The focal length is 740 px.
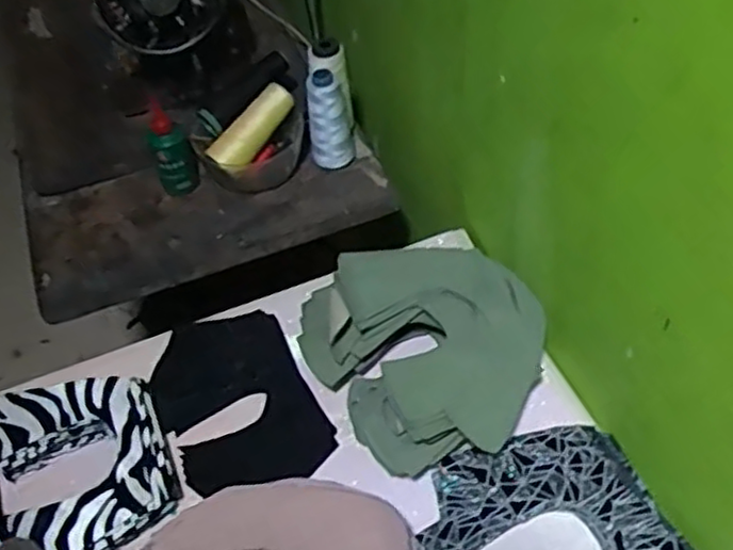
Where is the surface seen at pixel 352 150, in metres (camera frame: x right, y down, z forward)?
(-0.016, -0.138, 0.820)

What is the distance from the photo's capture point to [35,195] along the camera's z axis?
83.4 cm

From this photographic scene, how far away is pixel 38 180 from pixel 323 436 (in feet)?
1.523

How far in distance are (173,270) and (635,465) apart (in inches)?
18.74

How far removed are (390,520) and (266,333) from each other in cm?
21.4

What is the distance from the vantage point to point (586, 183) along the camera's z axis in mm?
508

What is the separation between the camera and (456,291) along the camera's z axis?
0.626 metres

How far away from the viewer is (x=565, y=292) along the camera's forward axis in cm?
58.2

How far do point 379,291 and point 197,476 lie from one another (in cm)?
21.1

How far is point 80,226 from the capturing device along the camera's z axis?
2.639 ft

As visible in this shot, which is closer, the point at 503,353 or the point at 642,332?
the point at 642,332

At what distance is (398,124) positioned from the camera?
90.1 centimetres

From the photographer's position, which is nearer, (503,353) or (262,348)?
(503,353)

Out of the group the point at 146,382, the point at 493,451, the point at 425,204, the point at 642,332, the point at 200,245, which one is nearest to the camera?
the point at 642,332

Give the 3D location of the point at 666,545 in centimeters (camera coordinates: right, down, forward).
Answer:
(21.1, 19.0, 52.0)

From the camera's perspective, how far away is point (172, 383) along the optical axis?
65.2 cm

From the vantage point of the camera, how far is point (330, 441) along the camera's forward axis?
2.034 feet

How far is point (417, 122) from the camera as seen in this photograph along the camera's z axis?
85.0 centimetres

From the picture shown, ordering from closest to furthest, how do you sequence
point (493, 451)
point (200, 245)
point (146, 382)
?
point (493, 451) → point (146, 382) → point (200, 245)

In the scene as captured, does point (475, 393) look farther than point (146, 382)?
No

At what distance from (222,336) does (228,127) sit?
24.7 centimetres

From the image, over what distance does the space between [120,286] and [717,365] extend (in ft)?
1.834

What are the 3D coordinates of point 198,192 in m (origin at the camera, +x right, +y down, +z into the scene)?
(-0.189, -0.093, 0.832)
